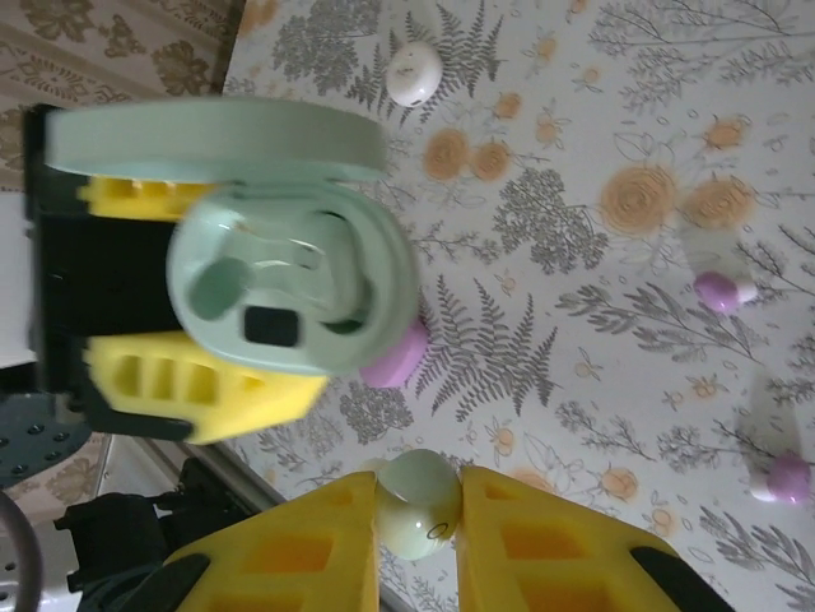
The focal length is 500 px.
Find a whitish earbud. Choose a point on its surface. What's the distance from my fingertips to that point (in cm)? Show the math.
Where the fingertips would meet: at (417, 495), depth: about 9.3 cm
Whitish earbud: at (414, 73), depth: about 37.8 cm
Forward = object depth - fingertip depth = 37.8 - 9.3 = 28.5 cm
Right of the fingertips: about 0.1 cm
Down from the fingertips: about -21.3 cm
Straight-line distance = sqrt(forward^2 + right^2 + down^2) = sqrt(28.5^2 + 0.1^2 + (-21.3)^2) = 35.6 cm
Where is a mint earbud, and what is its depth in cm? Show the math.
Position in the image: (418, 501)
Edges: (417, 449), (420, 557)
Size in the image = sqrt((420 - 417)^2 + (557 - 449)^2) = 108 px
True size: about 1.9 cm
Depth = focal length * true size / size in the image = 500 * 1.9 / 108 = 8.8 cm
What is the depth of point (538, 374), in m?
0.314
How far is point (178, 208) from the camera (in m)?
0.123
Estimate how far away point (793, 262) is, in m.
0.241
